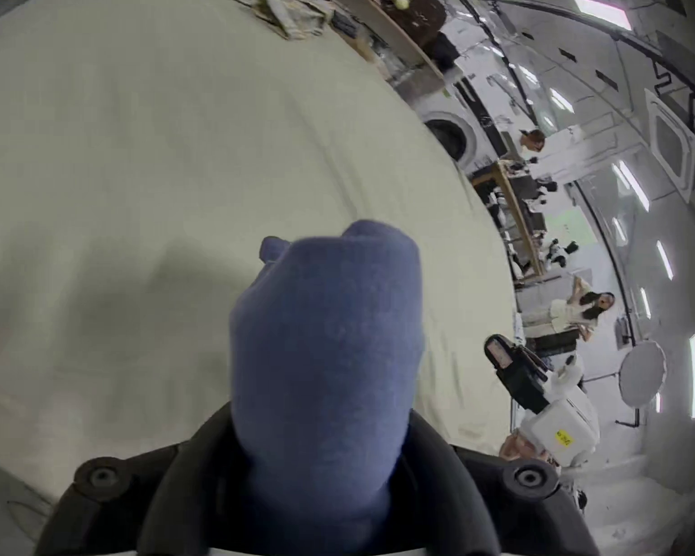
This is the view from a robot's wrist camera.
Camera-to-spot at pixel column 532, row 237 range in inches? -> 69.9 inches.
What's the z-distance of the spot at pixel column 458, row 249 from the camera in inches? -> 24.9 inches.
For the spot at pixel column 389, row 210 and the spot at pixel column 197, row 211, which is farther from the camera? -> The spot at pixel column 389, row 210.
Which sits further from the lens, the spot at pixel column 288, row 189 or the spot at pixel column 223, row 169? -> The spot at pixel column 288, row 189.
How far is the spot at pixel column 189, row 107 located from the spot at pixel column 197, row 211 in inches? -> 4.7 inches.
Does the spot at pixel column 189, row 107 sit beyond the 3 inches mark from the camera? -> Yep.
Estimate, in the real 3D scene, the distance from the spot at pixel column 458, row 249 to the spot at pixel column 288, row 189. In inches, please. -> 20.3 inches.
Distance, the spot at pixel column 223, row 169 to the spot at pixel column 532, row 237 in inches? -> 89.9 inches.
